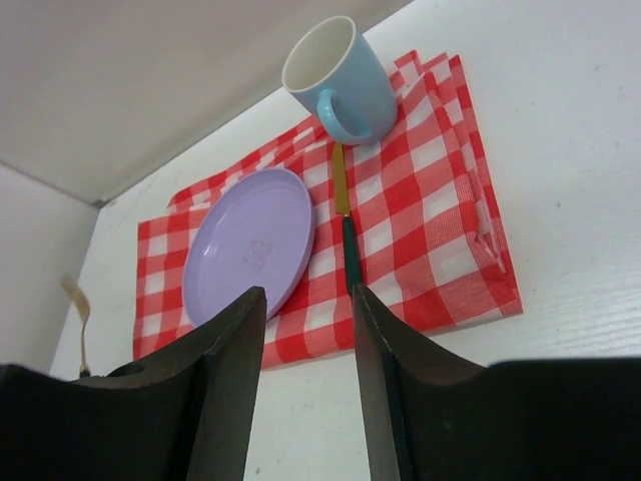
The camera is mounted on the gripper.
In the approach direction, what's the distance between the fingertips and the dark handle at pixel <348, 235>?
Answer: about 6.1 inches
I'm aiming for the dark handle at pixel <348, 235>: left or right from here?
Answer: right
